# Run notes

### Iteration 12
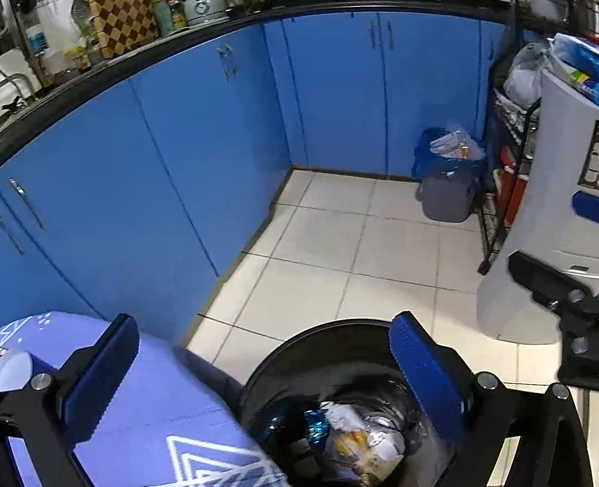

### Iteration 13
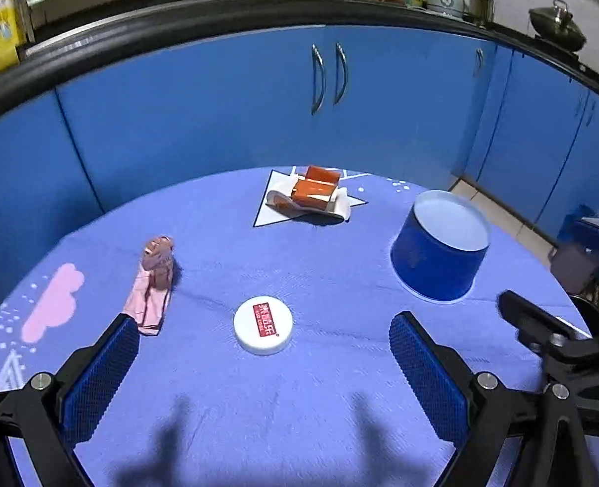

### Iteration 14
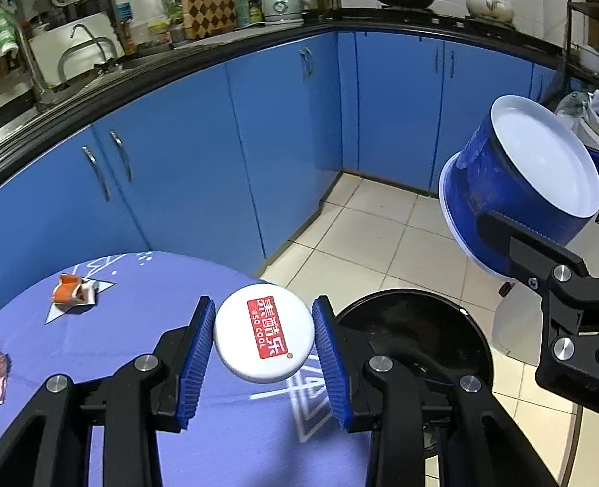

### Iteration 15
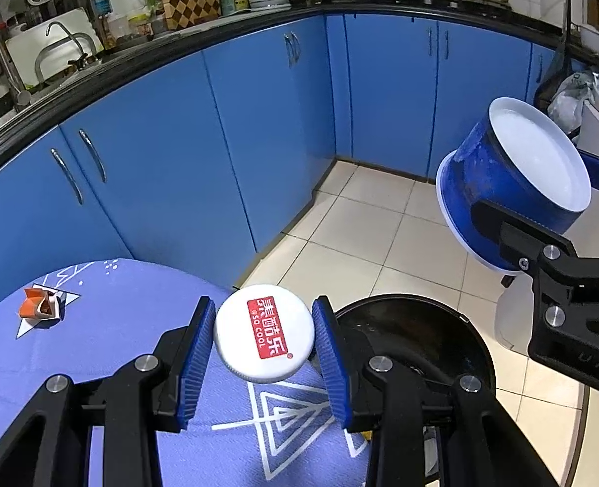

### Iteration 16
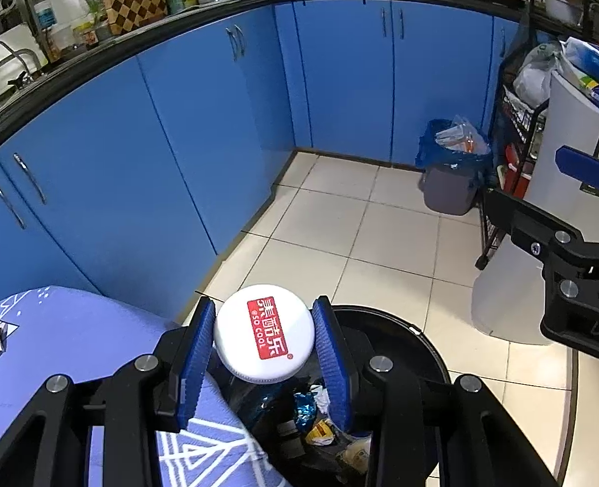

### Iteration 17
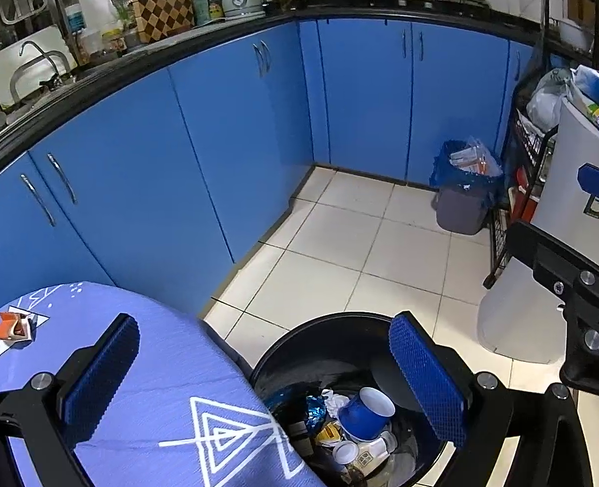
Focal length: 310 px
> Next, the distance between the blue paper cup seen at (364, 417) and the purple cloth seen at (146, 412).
Roughly 12.2 inches.
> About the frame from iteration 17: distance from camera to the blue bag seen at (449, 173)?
It's about 39.2 inches away.
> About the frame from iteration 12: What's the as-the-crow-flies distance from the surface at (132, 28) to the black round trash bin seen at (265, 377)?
Straight line: 48.2 inches.
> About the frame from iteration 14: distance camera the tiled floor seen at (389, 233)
That's 48.7 inches.
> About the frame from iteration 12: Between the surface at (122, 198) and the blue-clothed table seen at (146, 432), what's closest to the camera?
That's the blue-clothed table seen at (146, 432).
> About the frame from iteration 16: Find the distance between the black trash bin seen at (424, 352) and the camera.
About 10.9 inches from the camera.
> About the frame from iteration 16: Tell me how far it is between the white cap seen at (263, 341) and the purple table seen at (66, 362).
Estimated: 9.5 inches.
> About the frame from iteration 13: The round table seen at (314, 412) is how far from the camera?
I'd estimate 6.4 inches.
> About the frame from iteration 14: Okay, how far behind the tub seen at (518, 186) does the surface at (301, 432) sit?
by 4.5 inches
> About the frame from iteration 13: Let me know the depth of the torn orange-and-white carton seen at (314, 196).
It's roughly 10.2 inches from the lens.
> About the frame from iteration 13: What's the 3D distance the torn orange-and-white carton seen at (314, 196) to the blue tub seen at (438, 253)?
Approximately 4.5 inches.
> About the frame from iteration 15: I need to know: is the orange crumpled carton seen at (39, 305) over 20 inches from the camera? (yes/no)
No
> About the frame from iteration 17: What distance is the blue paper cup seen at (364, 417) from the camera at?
About 15.4 inches from the camera.
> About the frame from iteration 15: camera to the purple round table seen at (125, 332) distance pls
Depth: 10.1 inches.
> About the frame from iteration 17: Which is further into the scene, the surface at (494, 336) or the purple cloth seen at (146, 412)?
That's the surface at (494, 336).
